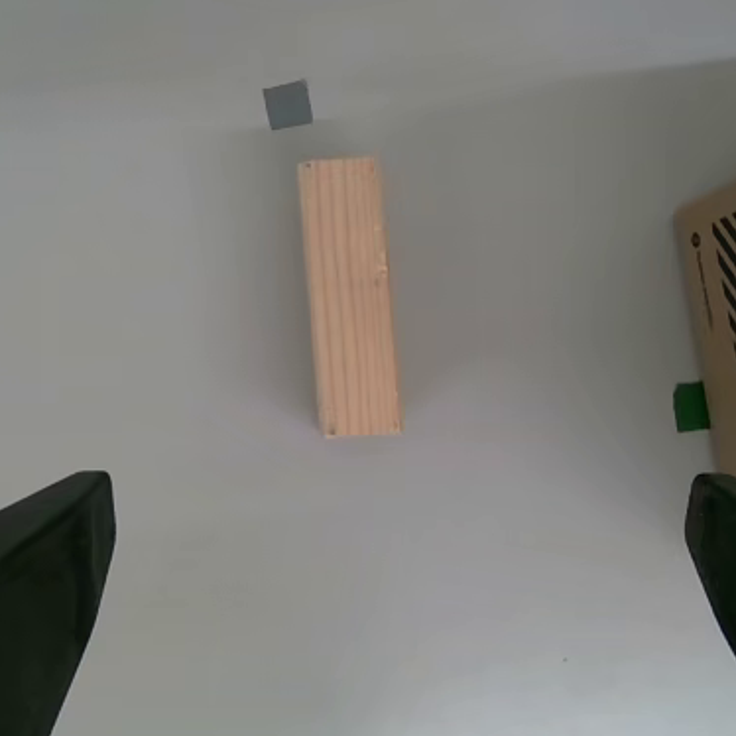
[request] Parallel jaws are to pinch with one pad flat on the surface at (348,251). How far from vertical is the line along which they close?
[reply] 0 deg.
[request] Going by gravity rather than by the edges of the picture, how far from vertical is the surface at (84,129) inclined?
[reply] 90 deg.
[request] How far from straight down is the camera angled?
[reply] 4 deg.
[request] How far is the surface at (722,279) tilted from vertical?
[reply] 0 deg.
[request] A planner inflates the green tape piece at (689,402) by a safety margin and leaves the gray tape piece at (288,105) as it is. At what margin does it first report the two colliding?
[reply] 23.7 cm.
